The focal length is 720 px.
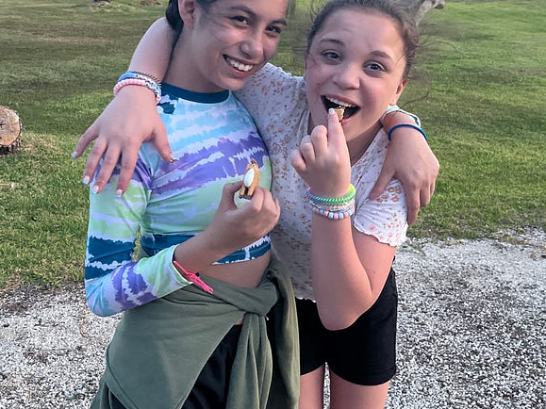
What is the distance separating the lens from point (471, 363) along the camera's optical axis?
3394mm

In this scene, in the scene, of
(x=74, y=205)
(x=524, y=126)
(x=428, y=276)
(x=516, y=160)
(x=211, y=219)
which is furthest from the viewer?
(x=524, y=126)

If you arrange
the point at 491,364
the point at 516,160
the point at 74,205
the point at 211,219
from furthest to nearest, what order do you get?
the point at 516,160 → the point at 74,205 → the point at 491,364 → the point at 211,219

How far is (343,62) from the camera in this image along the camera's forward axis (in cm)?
152

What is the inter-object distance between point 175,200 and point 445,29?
3.49 ft

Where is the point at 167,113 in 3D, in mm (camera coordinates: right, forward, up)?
(-220, 1481, 190)

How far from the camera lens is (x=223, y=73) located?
1.48 meters

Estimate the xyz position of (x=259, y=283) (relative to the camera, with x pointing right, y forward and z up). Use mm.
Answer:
(-29, 1603, -172)

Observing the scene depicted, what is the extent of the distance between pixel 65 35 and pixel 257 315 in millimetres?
16641

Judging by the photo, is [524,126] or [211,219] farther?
[524,126]

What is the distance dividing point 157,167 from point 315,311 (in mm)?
606

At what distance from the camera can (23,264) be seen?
4335mm

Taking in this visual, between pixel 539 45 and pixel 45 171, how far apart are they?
13.4m

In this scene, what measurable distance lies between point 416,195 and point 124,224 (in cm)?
62

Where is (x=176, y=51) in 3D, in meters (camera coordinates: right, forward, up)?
(-0.22, 1.58, 0.34)

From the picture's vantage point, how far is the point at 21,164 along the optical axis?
616cm

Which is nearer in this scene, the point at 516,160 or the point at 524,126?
the point at 516,160

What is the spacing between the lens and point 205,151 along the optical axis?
4.78 ft

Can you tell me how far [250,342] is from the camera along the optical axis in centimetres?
152

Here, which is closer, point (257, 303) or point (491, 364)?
point (257, 303)

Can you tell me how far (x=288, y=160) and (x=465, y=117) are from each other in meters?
7.93

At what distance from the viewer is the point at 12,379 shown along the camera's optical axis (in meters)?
3.17

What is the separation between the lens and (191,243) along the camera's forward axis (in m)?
1.32
